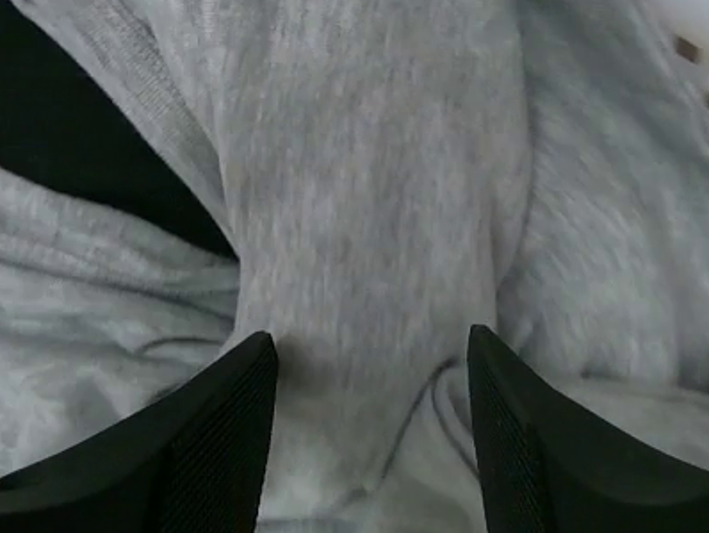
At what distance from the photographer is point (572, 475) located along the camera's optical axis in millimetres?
72

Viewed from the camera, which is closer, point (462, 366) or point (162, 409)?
point (162, 409)

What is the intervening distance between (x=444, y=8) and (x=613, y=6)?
34 mm

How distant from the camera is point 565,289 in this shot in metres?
0.150

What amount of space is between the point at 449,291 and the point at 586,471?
2.96 inches

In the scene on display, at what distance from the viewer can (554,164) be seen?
15.1 centimetres

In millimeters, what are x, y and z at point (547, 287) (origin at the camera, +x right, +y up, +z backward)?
(42, -5, -151)

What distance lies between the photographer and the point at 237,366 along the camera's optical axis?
4.82 inches

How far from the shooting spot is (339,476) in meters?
0.153

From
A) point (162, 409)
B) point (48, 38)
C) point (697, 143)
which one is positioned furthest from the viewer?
point (48, 38)

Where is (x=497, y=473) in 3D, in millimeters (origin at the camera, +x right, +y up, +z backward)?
(22, -32, -107)

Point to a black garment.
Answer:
[16,114]

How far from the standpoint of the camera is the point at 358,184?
145mm

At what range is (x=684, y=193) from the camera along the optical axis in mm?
149

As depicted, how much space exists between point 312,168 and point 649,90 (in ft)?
0.237

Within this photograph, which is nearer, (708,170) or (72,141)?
(708,170)

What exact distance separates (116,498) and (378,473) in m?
0.094

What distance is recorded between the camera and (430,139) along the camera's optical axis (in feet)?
0.476
